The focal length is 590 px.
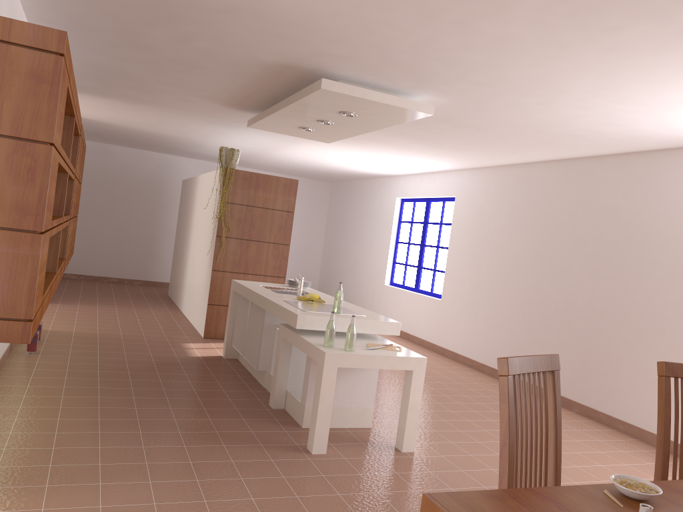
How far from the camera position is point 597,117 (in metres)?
4.37

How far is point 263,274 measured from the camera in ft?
23.3

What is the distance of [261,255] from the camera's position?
278 inches

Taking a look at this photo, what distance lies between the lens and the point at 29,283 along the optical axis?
2256mm

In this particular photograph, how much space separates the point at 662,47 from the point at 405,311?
637 centimetres

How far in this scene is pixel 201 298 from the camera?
23.9 feet

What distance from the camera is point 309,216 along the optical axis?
1224 cm

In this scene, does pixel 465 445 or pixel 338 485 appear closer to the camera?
pixel 338 485

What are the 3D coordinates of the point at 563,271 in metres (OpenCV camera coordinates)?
(2.28, 0.15, 6.06)

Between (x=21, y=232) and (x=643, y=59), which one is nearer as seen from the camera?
(x=21, y=232)

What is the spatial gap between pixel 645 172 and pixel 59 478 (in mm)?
5091

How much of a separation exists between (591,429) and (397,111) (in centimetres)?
323

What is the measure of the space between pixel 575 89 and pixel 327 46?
1.59 metres

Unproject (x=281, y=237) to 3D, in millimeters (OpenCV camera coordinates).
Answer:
(-721, -230, 7148)

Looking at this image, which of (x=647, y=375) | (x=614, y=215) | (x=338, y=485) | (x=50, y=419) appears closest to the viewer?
(x=338, y=485)

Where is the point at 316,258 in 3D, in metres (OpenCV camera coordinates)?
(-0.52, 0.05, 12.37)

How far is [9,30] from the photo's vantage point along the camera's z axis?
7.11ft

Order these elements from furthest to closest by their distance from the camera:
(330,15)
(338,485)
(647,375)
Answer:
(647,375), (338,485), (330,15)

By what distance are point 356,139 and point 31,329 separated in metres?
4.87

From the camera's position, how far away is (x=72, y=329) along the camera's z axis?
6.40 metres

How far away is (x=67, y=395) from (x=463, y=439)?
288 centimetres

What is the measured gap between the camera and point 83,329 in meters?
6.51
